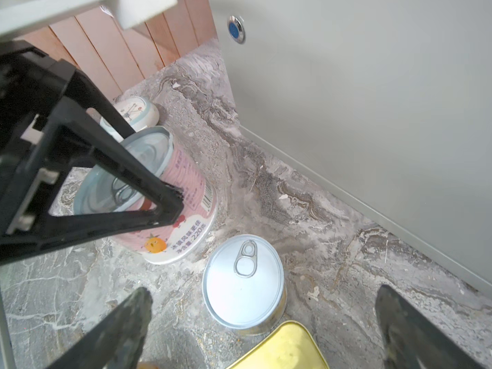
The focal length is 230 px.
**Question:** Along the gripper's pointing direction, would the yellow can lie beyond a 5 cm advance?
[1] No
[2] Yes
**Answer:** [2]

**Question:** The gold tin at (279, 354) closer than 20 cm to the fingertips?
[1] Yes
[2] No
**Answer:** [1]

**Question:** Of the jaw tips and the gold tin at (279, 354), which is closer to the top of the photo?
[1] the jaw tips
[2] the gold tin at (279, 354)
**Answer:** [1]

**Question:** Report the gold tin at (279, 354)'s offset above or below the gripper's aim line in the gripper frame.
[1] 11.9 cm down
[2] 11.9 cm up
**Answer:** [1]

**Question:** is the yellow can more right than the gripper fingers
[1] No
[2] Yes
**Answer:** [1]

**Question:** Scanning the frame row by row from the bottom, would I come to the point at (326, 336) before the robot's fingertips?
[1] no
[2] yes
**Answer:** [2]

